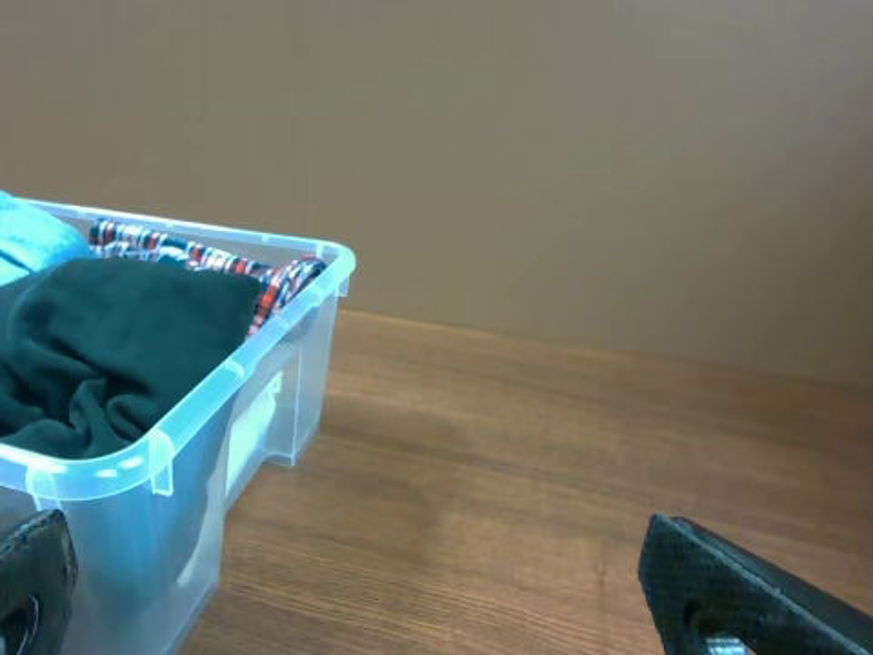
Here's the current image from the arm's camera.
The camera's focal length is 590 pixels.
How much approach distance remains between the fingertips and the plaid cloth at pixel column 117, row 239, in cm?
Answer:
It's 35 cm.
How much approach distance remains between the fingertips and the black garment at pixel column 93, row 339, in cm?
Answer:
It's 17 cm.
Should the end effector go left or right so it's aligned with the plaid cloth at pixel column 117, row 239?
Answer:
Hmm, left.
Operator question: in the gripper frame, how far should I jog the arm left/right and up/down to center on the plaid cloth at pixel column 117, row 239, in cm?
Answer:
The in-plane displacement from the gripper axis to the plaid cloth at pixel column 117, row 239 amounts to 19 cm to the left and 5 cm down.
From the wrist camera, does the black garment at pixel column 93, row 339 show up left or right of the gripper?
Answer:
Left, I think.
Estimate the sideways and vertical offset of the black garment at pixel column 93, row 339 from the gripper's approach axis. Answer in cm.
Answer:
Move the gripper 13 cm to the left and 5 cm down.
